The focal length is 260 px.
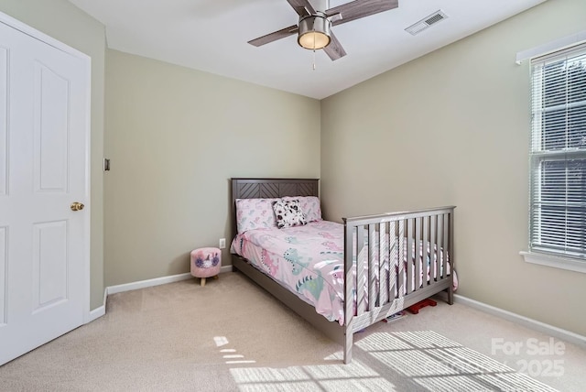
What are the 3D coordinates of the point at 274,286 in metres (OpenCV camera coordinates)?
(-0.18, 0.86, 2.44)

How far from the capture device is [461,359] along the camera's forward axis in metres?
1.65

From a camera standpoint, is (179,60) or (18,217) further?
(179,60)

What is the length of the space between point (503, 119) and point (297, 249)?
2060 millimetres

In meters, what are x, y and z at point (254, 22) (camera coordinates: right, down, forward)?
(-0.34, -1.50, 2.21)

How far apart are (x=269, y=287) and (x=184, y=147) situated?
75.0 inches

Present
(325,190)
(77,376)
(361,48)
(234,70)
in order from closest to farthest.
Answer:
(77,376), (361,48), (234,70), (325,190)

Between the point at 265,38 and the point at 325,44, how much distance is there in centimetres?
46

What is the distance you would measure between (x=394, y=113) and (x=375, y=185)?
0.89 metres

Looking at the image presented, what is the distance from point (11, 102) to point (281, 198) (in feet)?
8.76

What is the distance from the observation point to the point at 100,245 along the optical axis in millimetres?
2238

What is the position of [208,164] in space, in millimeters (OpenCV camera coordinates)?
(-1069, -399, 3244)

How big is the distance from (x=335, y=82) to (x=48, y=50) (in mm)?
2908

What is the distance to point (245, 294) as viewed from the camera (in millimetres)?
2688

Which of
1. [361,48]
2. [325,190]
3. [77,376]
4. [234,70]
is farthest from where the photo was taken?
[325,190]

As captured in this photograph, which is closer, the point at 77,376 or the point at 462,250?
the point at 77,376

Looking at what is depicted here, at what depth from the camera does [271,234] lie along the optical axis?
2857mm

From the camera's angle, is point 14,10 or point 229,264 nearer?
point 14,10

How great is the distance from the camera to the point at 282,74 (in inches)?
129

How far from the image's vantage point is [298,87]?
146 inches

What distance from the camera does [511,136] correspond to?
211 centimetres

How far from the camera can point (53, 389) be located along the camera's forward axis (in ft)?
4.60

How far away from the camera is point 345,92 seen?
12.2ft
